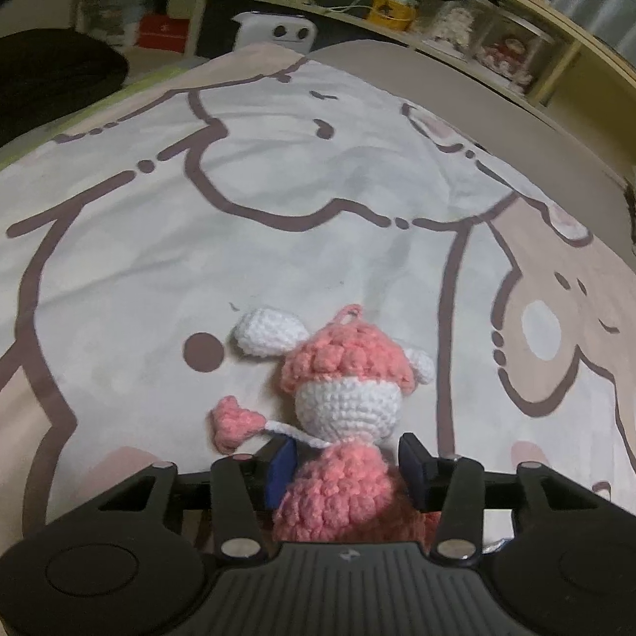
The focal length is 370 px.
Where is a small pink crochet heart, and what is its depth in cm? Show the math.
Location: (236, 424)
Edges: (218, 402), (246, 440)
Size in pixels = √((246 − 218)² + (440 − 402)²) = 47 px
Actual size ≈ 1.9 cm
Distance = focal length × actual size / size in pixels = 370 × 1.9 / 47 = 15.0 cm
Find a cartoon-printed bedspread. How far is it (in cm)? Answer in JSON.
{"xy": [261, 177], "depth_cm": 22.5}
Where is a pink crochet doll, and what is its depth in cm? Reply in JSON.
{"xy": [348, 376], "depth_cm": 14.1}
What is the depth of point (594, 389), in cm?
26.4
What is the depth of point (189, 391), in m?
0.147
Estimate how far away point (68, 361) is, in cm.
12.5
